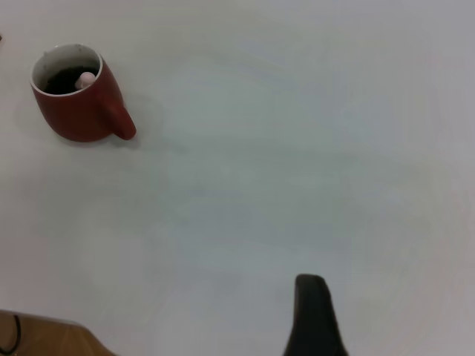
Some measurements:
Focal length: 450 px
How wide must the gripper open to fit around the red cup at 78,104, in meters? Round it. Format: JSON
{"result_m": 0.10}
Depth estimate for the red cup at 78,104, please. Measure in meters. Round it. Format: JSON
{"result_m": 0.53}
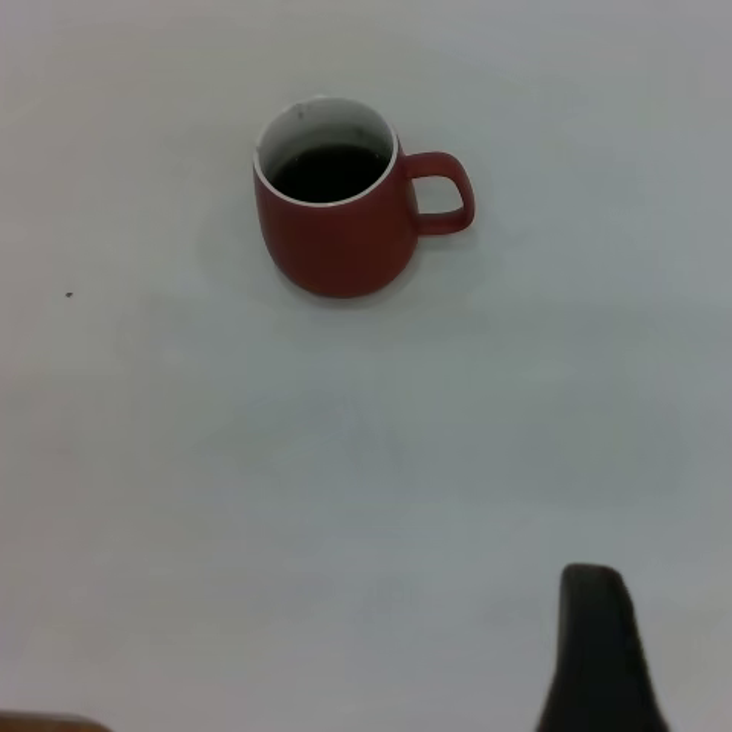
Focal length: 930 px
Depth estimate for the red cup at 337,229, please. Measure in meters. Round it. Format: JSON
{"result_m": 0.51}
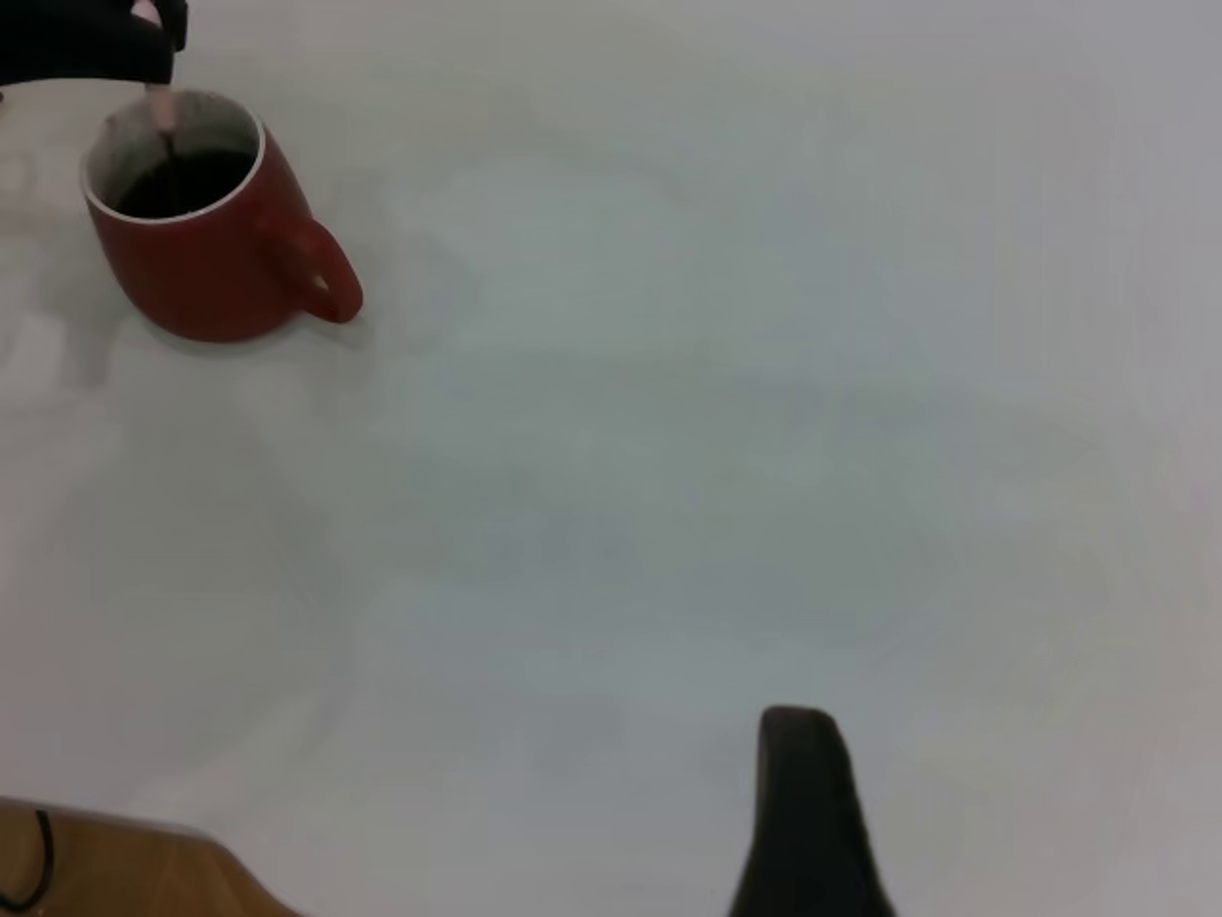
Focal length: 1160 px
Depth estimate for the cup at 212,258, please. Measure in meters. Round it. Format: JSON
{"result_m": 0.53}
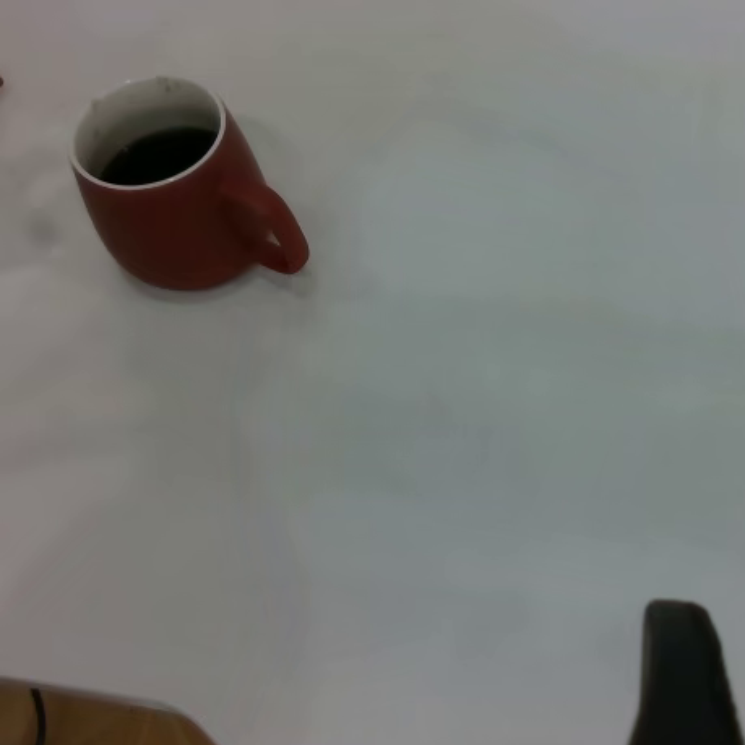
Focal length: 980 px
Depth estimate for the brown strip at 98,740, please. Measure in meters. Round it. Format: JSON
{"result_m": 0.46}
